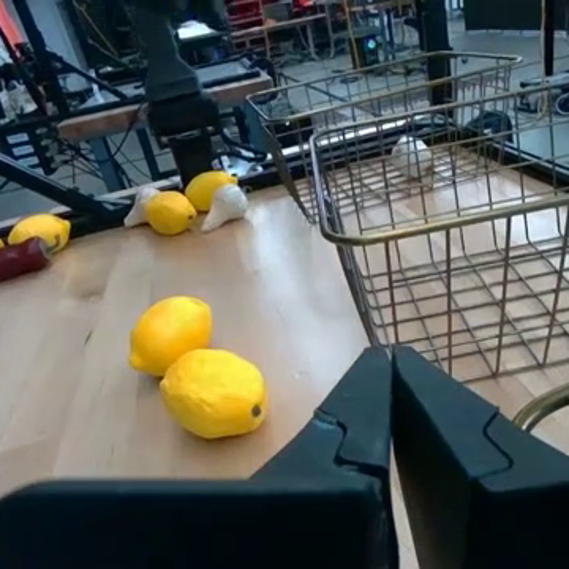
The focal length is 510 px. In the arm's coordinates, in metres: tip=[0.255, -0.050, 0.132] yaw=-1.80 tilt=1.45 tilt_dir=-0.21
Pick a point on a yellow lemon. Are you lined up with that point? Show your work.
Yellow lemon: at (214, 389)
Spot straight below the gripper: below the picture
Offset right in the picture ≈ -0.097 m
Offset up in the picture ≈ 0.139 m
Picture right, in the arm's axes = (cos(yaw), sin(yaw)) = (cos(-1.80), sin(-1.80)) = (-0.227, -0.974)
Picture up, in the arm's axes = (-sin(yaw), cos(yaw)) = (0.974, -0.227)
Move = offset right × picture right + offset up × picture up = -0.097 × (-0.227, -0.974) + 0.139 × (0.974, -0.227) = (0.157, 0.063) m
New position = tip + move = (0.255, -0.050) + (0.157, 0.063) = (0.412, 0.013) m
Length of the move = √(0.157² + 0.063²) = 0.169 m
Lined up (within 0.02 m)? 0.169 ≥ 0.02, so no
